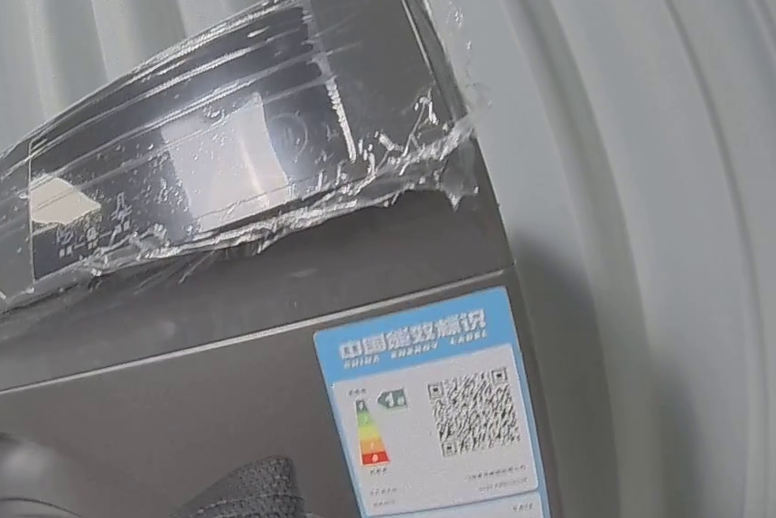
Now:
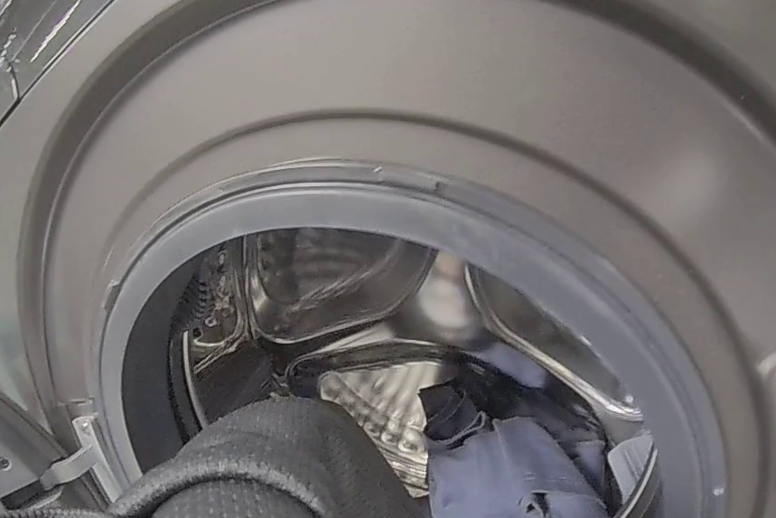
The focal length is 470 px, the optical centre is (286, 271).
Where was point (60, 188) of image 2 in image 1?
out of view
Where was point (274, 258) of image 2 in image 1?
hidden
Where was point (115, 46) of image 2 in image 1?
out of view
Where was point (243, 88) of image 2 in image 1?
[39, 486]
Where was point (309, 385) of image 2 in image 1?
out of view
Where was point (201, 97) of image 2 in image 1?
[17, 476]
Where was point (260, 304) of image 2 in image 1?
hidden
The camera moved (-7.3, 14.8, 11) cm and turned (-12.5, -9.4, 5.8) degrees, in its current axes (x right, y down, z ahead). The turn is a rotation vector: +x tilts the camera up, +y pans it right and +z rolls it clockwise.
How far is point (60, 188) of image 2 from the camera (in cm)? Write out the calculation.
Match in image 1: out of view, so can't triangulate
Estimated depth ~ 23.5 cm
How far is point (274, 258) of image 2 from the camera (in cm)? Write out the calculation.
Match in image 1: hidden, so can't triangulate
Estimated depth ~ 55.1 cm
